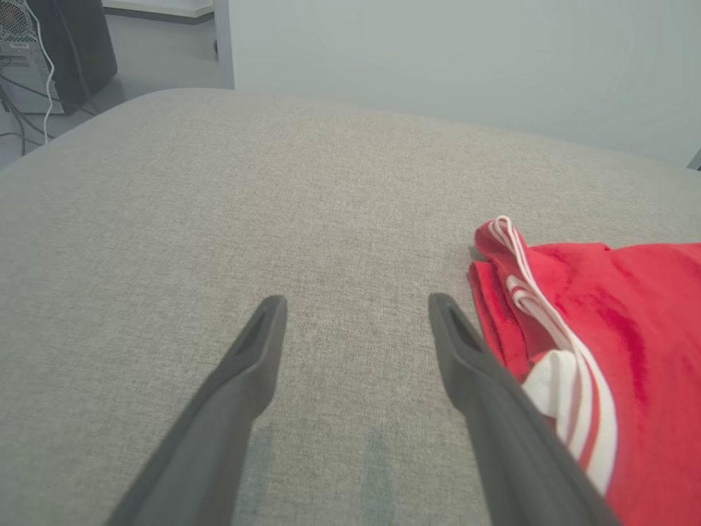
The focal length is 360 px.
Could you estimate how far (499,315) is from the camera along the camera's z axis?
18.6 centimetres

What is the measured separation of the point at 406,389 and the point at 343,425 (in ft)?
0.11

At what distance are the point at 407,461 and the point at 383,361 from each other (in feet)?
0.14

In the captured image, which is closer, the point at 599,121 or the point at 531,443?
the point at 531,443

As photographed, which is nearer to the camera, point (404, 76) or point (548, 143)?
point (548, 143)

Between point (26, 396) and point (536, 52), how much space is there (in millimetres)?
758

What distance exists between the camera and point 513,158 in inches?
13.40

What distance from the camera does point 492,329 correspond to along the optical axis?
18.6 cm

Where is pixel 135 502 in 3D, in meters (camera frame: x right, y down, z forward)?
(-0.032, 0.036, 0.053)

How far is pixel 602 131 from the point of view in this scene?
66.4 centimetres

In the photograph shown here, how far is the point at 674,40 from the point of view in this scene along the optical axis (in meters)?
0.55

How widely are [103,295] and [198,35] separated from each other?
2586 millimetres

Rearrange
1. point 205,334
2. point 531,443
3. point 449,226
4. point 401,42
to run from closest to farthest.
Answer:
point 531,443 < point 205,334 < point 449,226 < point 401,42

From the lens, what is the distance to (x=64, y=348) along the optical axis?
0.549 ft

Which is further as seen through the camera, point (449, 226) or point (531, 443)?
point (449, 226)

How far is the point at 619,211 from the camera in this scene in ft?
0.93

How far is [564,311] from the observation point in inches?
7.00

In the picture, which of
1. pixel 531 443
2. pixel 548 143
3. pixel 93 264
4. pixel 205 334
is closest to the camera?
pixel 531 443

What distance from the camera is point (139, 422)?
0.15 metres

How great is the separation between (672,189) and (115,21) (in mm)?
2952

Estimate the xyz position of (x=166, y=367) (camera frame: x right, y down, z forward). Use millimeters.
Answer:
(-85, 48, 166)

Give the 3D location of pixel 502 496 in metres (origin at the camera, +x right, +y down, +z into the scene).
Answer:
(0.026, 0.041, 0.062)

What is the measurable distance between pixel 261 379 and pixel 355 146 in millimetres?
277
